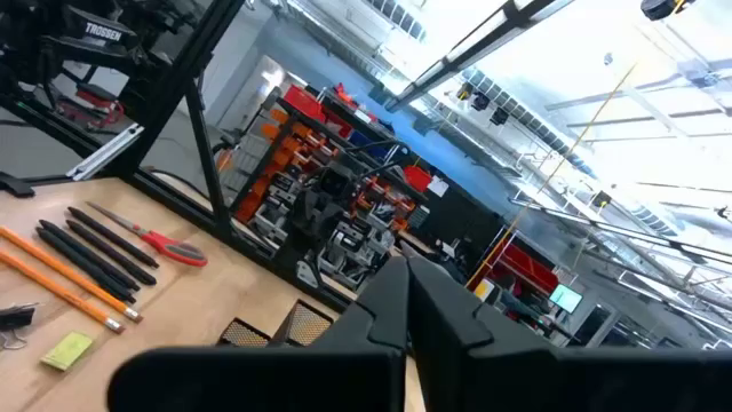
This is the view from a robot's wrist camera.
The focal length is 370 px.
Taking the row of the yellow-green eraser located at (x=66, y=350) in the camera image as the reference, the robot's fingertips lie above it.
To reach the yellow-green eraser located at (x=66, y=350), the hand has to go left.
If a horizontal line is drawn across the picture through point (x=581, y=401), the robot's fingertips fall above it.
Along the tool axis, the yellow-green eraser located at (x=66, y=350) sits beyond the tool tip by 0.157 metres.
